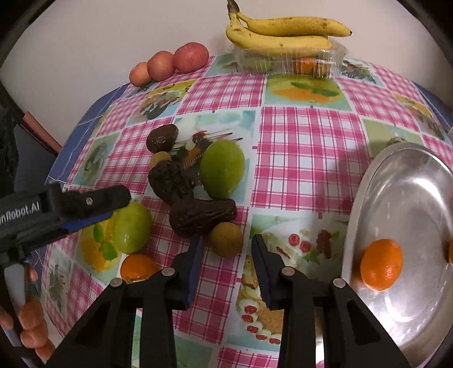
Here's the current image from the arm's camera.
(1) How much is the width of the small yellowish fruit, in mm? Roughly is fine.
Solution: 26mm
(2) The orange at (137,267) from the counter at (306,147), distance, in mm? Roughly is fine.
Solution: 187mm
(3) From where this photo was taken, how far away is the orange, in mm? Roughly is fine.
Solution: 118mm
